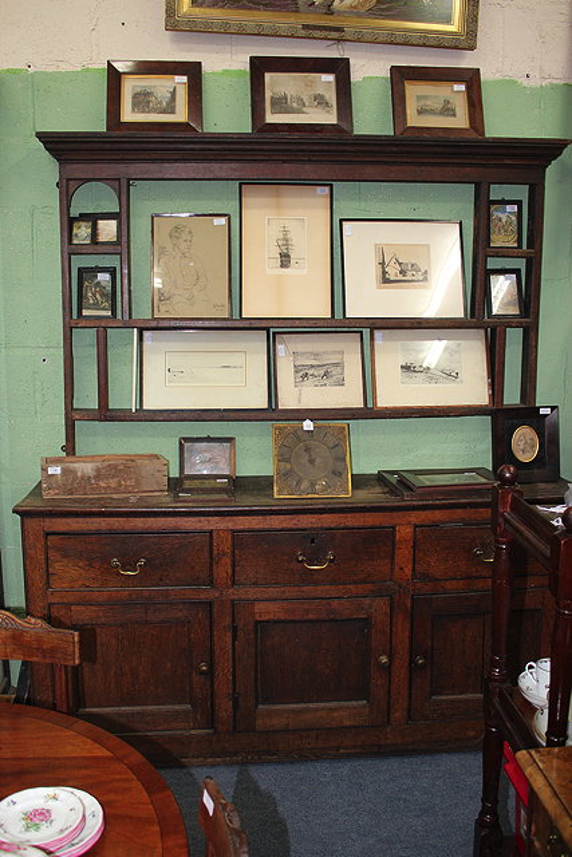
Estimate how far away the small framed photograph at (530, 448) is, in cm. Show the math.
Edge pixels: (526, 407), (526, 482)
Real size ≈ 29.4 cm
Size in the image = 482 - 407 = 75 px
Focal length ≈ 760 px
Depth = focal length × real size / size in the image = 760 × 29.4 / 75 = 297.9 cm
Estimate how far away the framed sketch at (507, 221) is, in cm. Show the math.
Edge pixels: (505, 199), (505, 248)
Real size ≈ 19.2 cm
Size in the image = 248 - 199 = 49 px
Depth = focal length × real size / size in the image = 760 × 19.2 / 49 = 297.8 cm
